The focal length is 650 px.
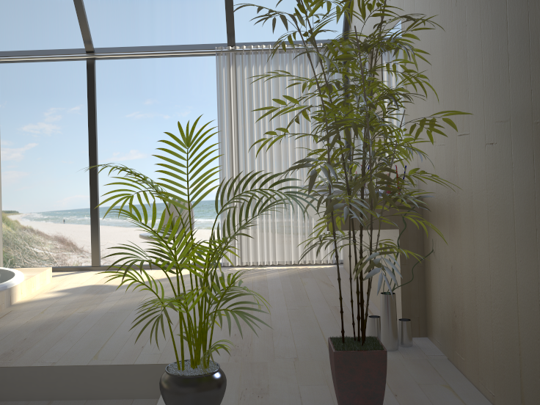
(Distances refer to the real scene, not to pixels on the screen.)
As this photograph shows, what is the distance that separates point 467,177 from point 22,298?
3573 millimetres

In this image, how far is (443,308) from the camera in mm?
3353

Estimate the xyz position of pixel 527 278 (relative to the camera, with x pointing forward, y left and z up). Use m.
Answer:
(2.30, -0.88, -0.26)

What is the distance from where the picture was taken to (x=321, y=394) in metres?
2.84

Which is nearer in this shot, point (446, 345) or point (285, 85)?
point (446, 345)

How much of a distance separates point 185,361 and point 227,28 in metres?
4.04

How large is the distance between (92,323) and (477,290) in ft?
7.98

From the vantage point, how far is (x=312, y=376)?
10.1ft

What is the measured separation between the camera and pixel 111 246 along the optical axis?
16.2 meters

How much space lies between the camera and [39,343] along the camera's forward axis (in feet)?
12.1

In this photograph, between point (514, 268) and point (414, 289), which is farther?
point (414, 289)

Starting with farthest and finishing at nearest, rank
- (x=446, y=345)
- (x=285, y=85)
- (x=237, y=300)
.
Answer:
(x=285, y=85), (x=237, y=300), (x=446, y=345)

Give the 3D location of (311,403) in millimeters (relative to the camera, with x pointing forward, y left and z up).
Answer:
(2739, -166, -816)

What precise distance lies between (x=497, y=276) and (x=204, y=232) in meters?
14.2

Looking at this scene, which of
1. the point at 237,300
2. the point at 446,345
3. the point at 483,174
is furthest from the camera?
the point at 237,300

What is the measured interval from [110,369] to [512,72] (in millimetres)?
2307

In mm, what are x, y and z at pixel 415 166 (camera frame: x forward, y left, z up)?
(3775, -833, 207)

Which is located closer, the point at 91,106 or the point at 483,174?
the point at 483,174

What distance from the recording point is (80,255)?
1601 cm

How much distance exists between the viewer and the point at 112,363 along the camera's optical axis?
3303 mm

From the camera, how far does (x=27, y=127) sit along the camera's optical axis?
50.3 feet

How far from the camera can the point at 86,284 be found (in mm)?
5529

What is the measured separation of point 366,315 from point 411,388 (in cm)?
55
